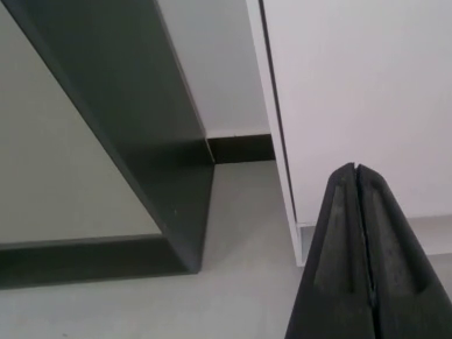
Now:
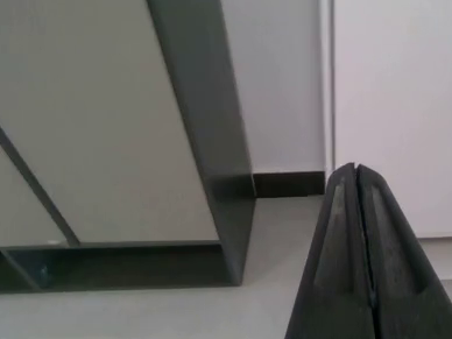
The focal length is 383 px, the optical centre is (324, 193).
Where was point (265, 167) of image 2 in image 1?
[219, 131]
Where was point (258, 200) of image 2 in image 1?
[216, 167]
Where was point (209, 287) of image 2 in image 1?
[164, 275]
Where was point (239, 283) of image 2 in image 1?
[196, 270]
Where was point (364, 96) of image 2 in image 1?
[317, 68]
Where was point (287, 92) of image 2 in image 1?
[235, 43]
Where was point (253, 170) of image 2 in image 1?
[207, 135]
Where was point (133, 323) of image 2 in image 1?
[81, 321]
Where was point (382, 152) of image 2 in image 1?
[347, 133]
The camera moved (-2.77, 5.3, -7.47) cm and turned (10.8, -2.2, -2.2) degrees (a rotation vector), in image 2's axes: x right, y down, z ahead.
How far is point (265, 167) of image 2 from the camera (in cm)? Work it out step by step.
In image 1: (219, 131)
Lens distortion: small
With the camera's turn undone = (219, 131) rotated by (-10.8, 2.2, 2.2) degrees = (237, 200)
Disparity in y = 200 - 167 = 33 px
Pixels from centre = 200 - 193 = 7 px
Depth = (focal length * move down - pixels from centre * move ahead) / disparity = (383 * 5.3 - 7 * (-7.47)) / 33 = (2029.9 - (-52.29)) / 33 = 2082.19 / 33 = 63.1 cm
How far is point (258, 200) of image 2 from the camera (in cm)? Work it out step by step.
In image 1: (216, 167)
Lens distortion: small
With the camera's turn undone = (216, 167) rotated by (-10.8, 2.2, 2.2) degrees = (231, 236)
Disparity in y = 236 - 200 = 36 px
Pixels from centre = 236 - 193 = 43 px
Depth = (focal length * move down - pixels from centre * move ahead) / disparity = (383 * 5.3 - 43 * (-7.47)) / 36 = (2029.9 - (-321.21)) / 36 = 2351.11 / 36 = 65.3 cm
